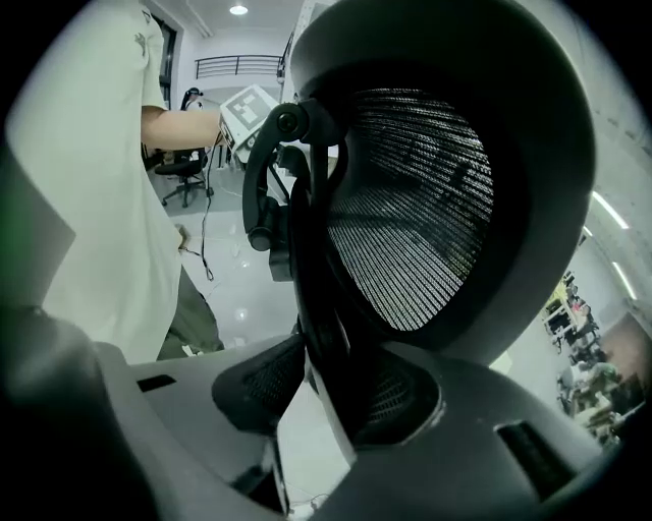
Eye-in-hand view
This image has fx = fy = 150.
Depth estimate for the spot at [183, 218], please. Reply in plain English.
The spot at [183, 218] is at a depth of 132 cm.
